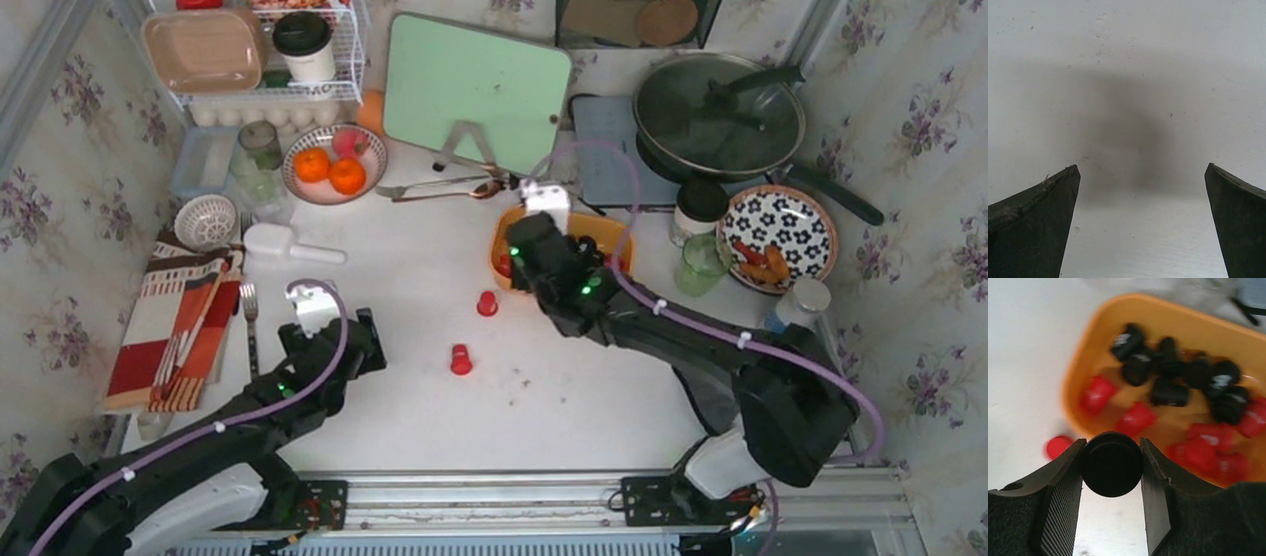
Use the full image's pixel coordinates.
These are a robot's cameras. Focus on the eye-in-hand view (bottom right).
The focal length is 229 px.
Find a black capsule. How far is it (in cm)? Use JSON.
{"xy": [1111, 466], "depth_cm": 12.3}
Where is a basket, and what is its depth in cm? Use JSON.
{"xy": [1077, 365], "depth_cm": 23.7}
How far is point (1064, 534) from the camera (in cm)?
8.2
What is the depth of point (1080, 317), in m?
0.304
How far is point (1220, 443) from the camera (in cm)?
24.5
